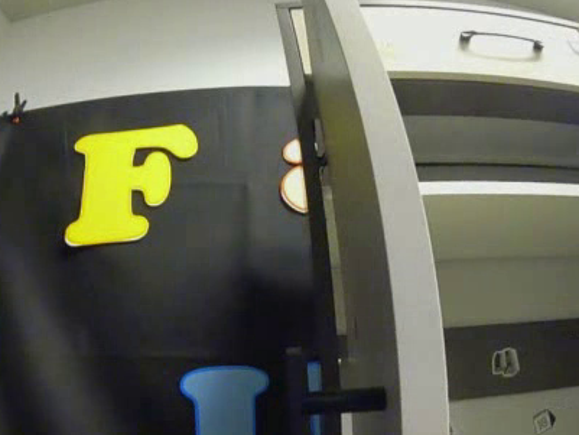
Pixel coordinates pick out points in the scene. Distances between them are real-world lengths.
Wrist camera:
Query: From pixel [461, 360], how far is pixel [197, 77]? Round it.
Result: 98 centimeters
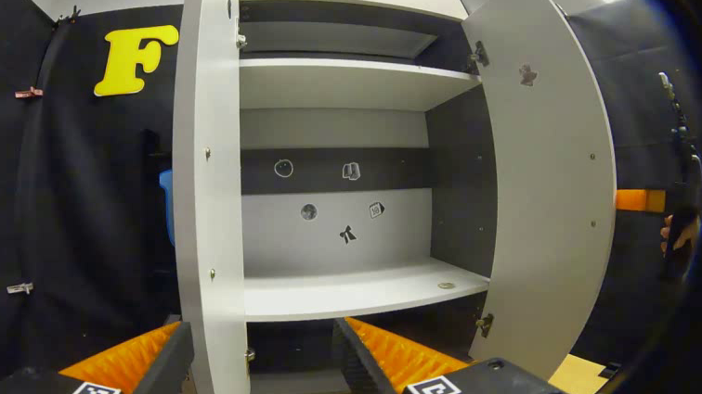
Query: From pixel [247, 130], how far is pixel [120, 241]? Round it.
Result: 50 centimeters
